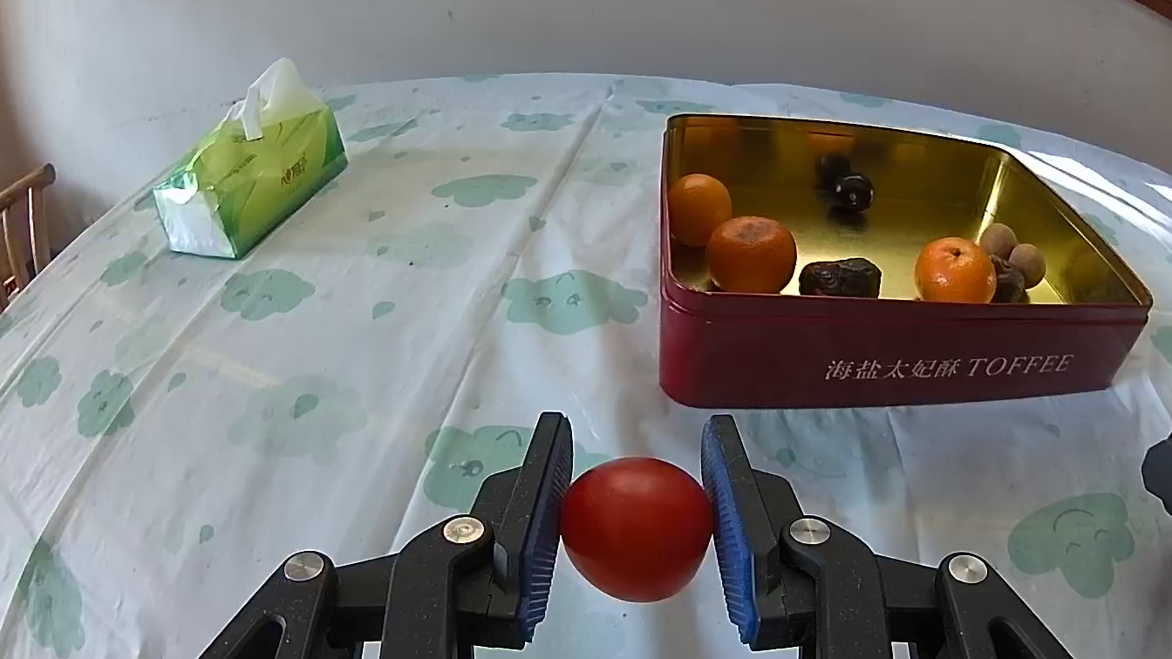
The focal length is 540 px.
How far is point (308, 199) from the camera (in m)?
0.334
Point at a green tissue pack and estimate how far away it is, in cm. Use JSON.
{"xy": [275, 148], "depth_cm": 29.8}
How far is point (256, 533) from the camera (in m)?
0.140
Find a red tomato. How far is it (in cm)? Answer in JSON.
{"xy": [633, 519], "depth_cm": 9.3}
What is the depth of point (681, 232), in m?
0.266
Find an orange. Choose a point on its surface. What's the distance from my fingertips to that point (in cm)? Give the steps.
Where the fingertips would meet: pixel (633, 429), depth ≈ 13.1 cm
Orange: pixel (750, 254), depth ≈ 22.7 cm
Forward = object depth - fingertip depth = 22.7 - 13.1 = 9.6 cm
Right of the fingertips ≈ 5.0 cm
Down from the fingertips ≈ -5.0 cm
Straight-line distance = √(forward² + right² + down²) = √(9.6² + 5.0² + (-5.0)²) = 11.9 cm
